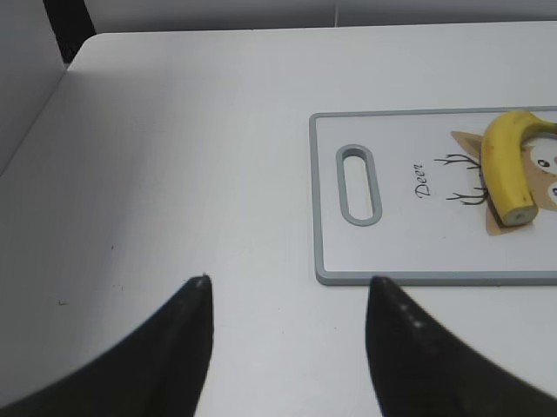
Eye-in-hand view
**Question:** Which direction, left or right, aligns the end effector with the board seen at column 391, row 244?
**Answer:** right

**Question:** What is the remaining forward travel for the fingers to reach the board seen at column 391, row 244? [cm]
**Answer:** 25.9

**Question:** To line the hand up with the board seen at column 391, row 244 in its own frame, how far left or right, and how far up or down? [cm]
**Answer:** right 9.9, then down 11.2

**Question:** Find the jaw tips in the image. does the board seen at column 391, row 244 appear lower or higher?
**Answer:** higher

